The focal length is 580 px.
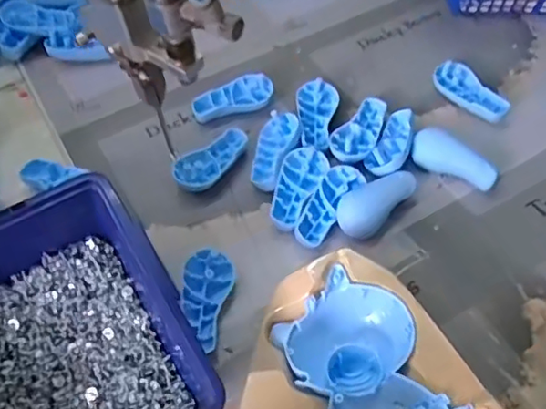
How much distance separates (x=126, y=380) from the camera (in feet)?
1.120

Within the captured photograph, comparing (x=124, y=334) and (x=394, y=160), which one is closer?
(x=124, y=334)

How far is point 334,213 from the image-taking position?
1.370ft

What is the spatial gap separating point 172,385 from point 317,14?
14.86 inches

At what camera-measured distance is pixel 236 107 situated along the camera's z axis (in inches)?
18.98

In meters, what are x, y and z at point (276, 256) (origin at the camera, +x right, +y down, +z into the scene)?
(0.003, 0.038, 0.423)

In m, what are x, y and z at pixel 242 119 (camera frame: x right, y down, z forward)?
(-0.026, -0.072, 0.494)

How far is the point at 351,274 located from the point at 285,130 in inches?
6.14

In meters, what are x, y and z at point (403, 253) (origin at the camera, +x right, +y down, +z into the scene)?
(0.091, 0.034, 0.408)

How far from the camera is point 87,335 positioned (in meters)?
0.356

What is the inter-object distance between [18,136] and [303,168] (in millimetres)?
238

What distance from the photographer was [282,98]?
0.498m

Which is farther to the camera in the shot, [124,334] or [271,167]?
[271,167]

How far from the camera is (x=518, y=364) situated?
0.360m

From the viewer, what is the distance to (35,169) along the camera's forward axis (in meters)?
0.443

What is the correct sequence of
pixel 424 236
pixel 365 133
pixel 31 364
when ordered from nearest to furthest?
1. pixel 31 364
2. pixel 424 236
3. pixel 365 133

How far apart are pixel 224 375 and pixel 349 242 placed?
125mm

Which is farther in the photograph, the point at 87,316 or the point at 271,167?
the point at 271,167

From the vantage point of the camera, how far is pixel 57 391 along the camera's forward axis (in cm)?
34.3

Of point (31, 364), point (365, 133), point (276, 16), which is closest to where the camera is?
point (31, 364)

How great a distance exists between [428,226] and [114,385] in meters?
0.237

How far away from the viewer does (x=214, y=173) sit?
442 millimetres

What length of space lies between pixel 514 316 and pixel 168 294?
222 mm
